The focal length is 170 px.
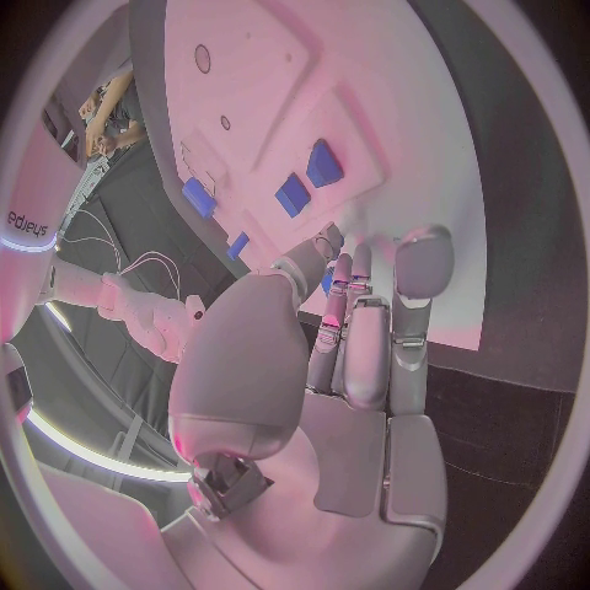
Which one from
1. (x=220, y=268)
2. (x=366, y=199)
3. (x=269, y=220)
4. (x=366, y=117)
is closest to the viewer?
(x=366, y=117)

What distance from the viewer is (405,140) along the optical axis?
61mm

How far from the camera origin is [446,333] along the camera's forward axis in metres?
0.139

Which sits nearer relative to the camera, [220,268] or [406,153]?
[406,153]

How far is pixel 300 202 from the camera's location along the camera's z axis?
0.394 feet

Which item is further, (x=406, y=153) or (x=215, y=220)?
(x=215, y=220)

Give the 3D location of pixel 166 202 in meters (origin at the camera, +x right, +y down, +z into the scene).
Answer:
(-1.048, -0.596, 1.002)

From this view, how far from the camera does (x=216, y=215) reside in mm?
317

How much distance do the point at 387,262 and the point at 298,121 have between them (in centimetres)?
11.1

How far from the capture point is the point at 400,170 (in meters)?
0.074

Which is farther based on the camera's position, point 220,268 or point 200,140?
point 220,268

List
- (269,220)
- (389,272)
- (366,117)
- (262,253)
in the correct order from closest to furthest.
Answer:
(366,117), (389,272), (269,220), (262,253)

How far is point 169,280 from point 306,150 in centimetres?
136.8

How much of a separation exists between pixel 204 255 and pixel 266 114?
4.343 feet

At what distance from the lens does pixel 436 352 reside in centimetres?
16.8

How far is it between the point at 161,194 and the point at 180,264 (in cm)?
50.5

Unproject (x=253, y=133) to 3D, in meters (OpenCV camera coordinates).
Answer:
(-0.036, -0.105, 0.108)

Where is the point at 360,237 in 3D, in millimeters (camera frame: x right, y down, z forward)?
(52, -39, 132)

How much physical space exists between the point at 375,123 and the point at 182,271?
4.539 feet

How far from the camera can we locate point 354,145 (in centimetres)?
7.8

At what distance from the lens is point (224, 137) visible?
0.129 meters

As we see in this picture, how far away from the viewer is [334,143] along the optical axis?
0.083 meters

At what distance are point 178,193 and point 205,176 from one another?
0.386 meters
